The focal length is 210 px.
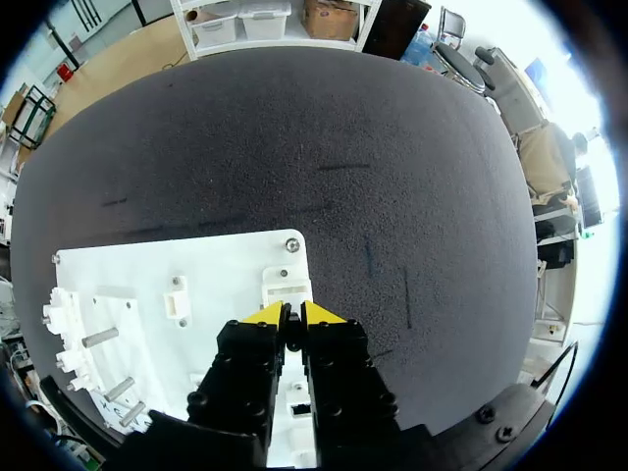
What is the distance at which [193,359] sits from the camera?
11.8cm

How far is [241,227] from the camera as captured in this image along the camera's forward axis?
5.71 inches

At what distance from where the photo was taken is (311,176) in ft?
0.51

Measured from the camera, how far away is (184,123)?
151 mm

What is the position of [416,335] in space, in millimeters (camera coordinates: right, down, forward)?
(102, 95, 148)

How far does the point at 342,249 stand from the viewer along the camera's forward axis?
0.15m

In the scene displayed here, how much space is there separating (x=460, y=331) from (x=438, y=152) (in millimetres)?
194

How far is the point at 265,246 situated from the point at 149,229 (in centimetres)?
10.0

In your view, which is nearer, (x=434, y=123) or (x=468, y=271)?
(x=468, y=271)

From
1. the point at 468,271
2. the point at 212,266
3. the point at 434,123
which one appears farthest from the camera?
the point at 434,123

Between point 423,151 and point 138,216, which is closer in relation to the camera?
point 138,216

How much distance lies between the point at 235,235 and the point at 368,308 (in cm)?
11.3

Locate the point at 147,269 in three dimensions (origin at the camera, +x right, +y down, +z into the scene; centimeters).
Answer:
(-11.8, 3.0, 12.4)

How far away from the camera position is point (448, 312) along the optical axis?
0.15 metres

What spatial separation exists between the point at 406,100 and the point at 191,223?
25.3 centimetres

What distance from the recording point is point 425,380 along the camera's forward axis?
0.468 ft

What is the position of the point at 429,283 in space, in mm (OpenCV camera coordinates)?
(113, 48, 156)

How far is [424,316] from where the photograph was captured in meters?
0.15

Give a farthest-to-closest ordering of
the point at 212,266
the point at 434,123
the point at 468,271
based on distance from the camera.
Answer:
the point at 434,123
the point at 468,271
the point at 212,266

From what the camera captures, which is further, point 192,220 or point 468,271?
point 468,271

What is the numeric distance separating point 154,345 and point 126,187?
140mm

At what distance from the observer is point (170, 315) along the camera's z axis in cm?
11.1

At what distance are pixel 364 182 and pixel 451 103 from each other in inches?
8.70
